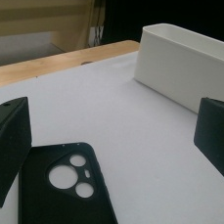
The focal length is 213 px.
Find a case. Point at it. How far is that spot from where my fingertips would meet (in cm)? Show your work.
Where the fingertips would meet: pixel (109, 110), depth ≈ 11.2 cm
Case: pixel (64, 190), depth ≈ 20.0 cm
Forward = object depth − fingertip depth = 20.0 − 11.2 = 8.8 cm
Right of the fingertips ≈ -3.5 cm
Down from the fingertips ≈ 7.7 cm
Distance = √(forward² + right² + down²) = √(8.8² + (-3.5)² + 7.7²) = 12.2 cm
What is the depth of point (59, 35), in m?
2.072
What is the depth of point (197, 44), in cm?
37.4
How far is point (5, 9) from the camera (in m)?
1.304
